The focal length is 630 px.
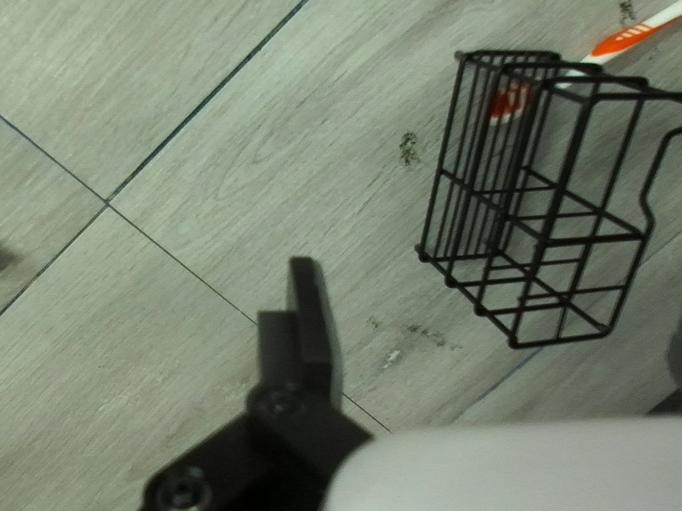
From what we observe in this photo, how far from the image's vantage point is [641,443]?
86 millimetres

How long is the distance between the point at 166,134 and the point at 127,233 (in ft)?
0.182

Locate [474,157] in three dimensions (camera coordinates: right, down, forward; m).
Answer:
(0.074, -0.056, 0.377)

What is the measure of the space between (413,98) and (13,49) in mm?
198

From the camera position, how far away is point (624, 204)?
445mm

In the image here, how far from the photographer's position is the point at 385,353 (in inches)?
16.81

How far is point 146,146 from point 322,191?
0.326ft

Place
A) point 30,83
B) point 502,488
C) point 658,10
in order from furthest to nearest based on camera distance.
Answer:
point 658,10, point 30,83, point 502,488

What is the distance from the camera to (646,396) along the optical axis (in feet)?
1.849

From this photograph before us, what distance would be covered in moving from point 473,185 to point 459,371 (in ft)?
0.486

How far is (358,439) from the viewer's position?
0.332 ft

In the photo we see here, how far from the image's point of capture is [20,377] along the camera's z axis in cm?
33.0

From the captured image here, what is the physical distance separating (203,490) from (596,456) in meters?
0.054

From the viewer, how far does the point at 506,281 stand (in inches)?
16.13

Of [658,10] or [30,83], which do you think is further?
[658,10]

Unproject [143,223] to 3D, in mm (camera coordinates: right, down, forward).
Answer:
(-102, -17, 317)

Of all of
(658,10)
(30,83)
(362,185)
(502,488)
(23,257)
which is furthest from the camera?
(658,10)

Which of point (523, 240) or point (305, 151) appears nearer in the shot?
point (305, 151)

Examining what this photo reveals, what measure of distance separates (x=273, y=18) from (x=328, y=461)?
0.819ft

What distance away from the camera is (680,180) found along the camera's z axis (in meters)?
0.454

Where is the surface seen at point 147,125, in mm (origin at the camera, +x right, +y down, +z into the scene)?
(-92, -62, 295)

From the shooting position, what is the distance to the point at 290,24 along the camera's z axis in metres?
0.302

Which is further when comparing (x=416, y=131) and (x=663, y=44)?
(x=663, y=44)
